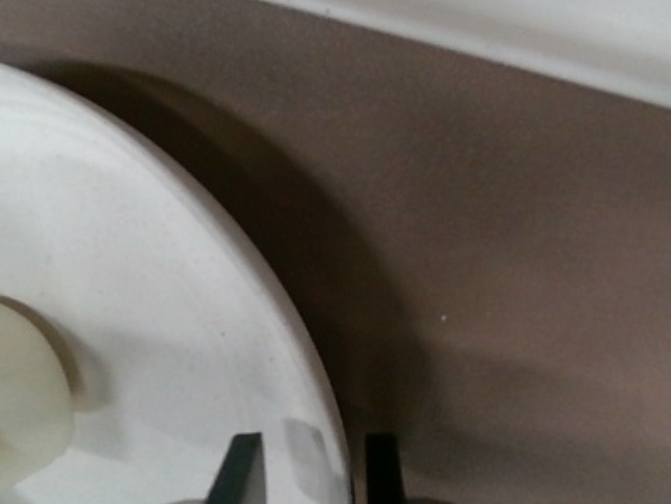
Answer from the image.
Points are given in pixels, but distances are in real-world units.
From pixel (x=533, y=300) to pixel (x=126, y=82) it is 10.6 centimeters.
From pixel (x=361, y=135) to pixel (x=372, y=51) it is 1.7 centimeters.
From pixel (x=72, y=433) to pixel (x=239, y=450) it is 7.9 centimeters.
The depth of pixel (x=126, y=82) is 15.7 centimeters.
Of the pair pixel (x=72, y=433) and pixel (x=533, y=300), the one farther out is pixel (x=72, y=433).
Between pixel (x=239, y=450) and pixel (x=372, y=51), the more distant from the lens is pixel (x=239, y=450).
